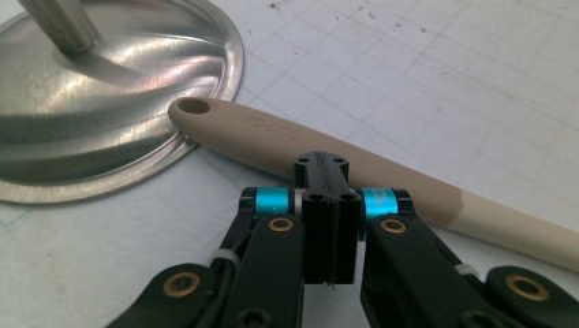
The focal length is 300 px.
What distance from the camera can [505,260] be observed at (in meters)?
0.107

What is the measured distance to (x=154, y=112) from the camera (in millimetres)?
135

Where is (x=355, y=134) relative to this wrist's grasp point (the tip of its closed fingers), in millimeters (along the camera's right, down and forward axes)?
(20, -21, 20)

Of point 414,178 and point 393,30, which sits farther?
point 393,30

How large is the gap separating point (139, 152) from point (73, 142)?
0.092 feet

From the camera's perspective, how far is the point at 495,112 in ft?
0.455

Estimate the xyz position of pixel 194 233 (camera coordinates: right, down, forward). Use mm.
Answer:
(-36, 26, 112)

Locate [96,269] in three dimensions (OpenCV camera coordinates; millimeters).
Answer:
(-70, 38, 106)

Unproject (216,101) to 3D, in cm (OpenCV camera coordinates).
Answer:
(-2.8, -2.4, 11.4)

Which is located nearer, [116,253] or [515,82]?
[116,253]

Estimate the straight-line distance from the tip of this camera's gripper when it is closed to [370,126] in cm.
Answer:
4.3

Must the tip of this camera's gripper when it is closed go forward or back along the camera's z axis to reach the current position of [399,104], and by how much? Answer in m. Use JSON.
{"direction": "forward", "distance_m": 0.028}

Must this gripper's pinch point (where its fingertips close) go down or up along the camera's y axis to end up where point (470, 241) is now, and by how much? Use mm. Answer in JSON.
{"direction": "down", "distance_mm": 20}

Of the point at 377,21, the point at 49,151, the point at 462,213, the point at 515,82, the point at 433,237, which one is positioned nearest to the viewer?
the point at 433,237

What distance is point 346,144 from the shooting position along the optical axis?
103mm

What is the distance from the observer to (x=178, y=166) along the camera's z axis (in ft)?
0.414

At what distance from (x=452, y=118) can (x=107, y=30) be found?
184mm

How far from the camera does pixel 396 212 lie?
77 millimetres

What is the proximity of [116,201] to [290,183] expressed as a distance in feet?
0.232

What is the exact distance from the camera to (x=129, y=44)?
15.4cm

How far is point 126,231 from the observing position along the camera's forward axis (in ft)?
0.369

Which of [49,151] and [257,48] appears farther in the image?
[257,48]

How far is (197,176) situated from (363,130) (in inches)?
2.98

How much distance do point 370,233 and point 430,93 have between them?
0.105 m

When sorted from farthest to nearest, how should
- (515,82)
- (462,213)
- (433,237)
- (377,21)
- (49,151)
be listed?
(377,21), (515,82), (49,151), (462,213), (433,237)

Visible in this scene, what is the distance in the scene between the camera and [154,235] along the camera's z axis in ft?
0.366
